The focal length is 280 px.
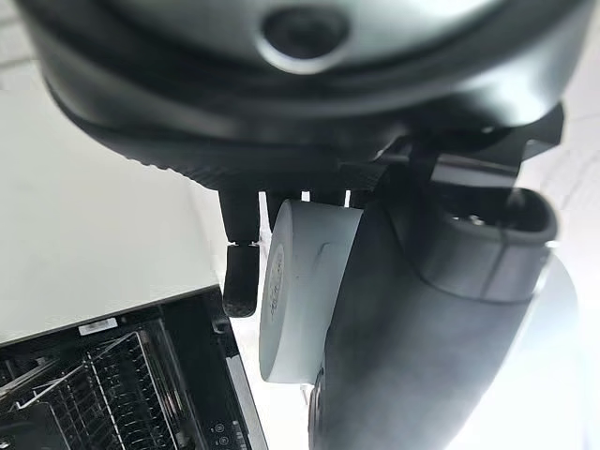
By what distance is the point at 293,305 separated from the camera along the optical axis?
90mm

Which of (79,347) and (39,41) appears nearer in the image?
(39,41)

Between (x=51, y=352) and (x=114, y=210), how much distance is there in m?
0.233

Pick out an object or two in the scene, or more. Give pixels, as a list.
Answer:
- mug (300, 282)

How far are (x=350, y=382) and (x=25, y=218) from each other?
54.3 cm

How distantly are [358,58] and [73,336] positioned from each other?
55.7 centimetres

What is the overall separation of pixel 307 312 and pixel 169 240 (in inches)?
15.78

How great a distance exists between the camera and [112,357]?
0.438 meters

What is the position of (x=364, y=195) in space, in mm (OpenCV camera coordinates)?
(20, -17, 114)

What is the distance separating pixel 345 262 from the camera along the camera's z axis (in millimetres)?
92

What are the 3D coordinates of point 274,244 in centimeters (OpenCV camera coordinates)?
(-1.7, 0.3, 11.8)

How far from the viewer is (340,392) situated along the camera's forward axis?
0.245 feet

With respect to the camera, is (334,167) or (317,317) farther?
(317,317)

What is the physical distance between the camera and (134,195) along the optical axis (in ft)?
1.366

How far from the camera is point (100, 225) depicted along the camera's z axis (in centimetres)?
41.6

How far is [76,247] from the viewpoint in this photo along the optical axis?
416mm

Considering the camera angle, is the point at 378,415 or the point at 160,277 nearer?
the point at 378,415

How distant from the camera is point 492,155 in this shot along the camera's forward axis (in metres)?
0.053
